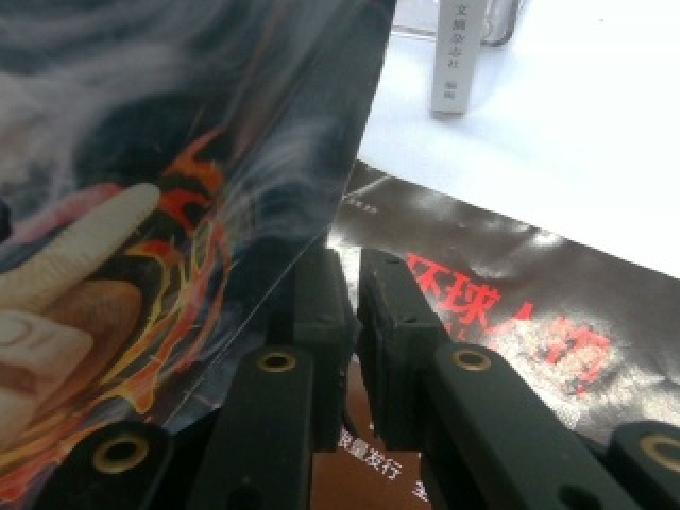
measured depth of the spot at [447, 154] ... 213 mm
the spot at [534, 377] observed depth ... 168 mm
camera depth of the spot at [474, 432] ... 57 mm
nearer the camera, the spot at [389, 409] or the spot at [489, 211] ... the spot at [389, 409]
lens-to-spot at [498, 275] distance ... 182 mm
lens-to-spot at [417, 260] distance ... 190 mm
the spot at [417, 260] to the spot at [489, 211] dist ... 36 mm
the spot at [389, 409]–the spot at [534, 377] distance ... 109 mm
